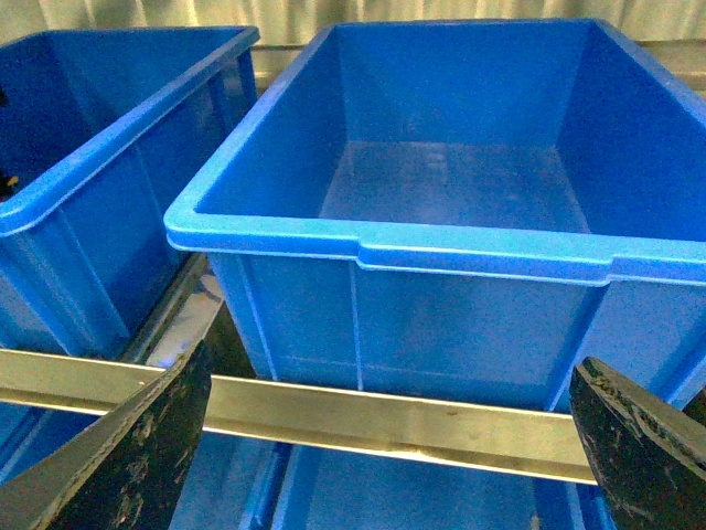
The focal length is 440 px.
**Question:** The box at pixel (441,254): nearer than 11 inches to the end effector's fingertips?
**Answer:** Yes

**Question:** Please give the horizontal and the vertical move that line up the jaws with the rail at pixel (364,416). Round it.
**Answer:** Left: 0 inches, then down: 7 inches

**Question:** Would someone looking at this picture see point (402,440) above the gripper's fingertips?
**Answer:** No

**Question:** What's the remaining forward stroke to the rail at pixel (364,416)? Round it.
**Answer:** Approx. 6 inches

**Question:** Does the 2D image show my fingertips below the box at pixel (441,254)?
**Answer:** Yes

